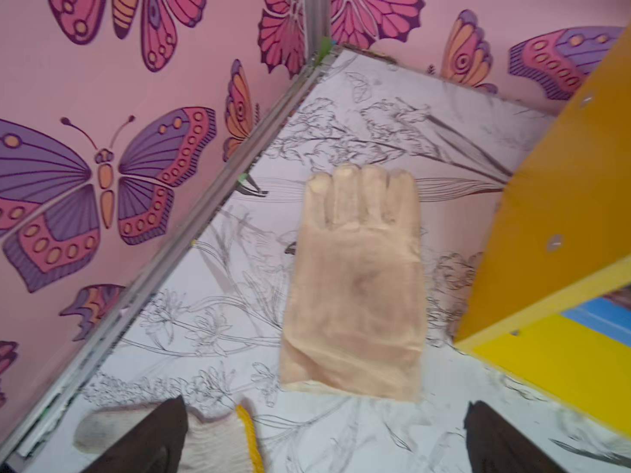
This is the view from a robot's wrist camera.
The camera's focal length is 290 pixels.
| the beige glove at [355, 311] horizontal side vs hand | Right. |
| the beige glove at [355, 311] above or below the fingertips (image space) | Above. |
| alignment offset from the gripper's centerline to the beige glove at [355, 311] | Right 34 mm / down 90 mm. |
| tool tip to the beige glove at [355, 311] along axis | 171 mm. |
